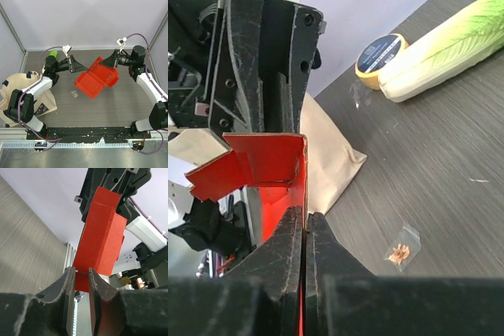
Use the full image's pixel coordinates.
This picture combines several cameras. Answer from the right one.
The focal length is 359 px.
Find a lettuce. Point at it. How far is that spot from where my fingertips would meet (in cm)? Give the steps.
Where the fingertips would meet: pixel (305, 215), depth ≈ 14.9 cm
Lettuce: pixel (484, 22), depth ≈ 50.2 cm
Forward = object depth − fingertip depth = 50.2 − 14.9 = 35.3 cm
Right of the fingertips ≈ 24.7 cm
Down from the fingertips ≈ -23.0 cm
Distance = √(forward² + right² + down²) = √(35.3² + 24.7² + (-23.0)²) = 48.8 cm
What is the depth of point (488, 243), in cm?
41.1
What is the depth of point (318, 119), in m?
0.553
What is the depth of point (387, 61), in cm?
64.0
